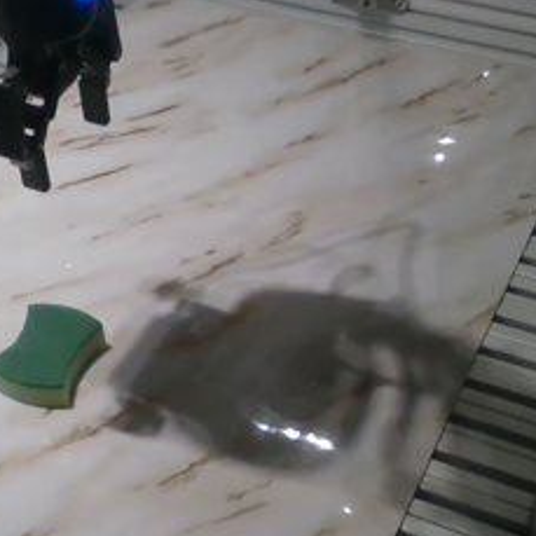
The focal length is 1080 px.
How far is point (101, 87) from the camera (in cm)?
83.3
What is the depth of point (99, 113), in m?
0.854
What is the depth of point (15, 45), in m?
0.731
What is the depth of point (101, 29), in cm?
81.4
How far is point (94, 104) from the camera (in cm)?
84.9
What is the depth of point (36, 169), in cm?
79.0
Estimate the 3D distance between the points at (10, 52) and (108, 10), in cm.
10.3
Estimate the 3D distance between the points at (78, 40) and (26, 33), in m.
0.056
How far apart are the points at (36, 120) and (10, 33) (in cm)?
6.3
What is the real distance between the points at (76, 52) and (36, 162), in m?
0.083
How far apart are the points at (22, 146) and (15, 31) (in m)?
0.077
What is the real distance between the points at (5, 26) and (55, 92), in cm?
5.8
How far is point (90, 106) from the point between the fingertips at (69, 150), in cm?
4.5
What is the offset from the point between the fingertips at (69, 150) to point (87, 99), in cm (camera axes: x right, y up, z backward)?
1.3, 4.3, -1.3
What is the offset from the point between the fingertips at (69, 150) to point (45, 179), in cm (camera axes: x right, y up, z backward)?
-1.2, -2.9, 3.9
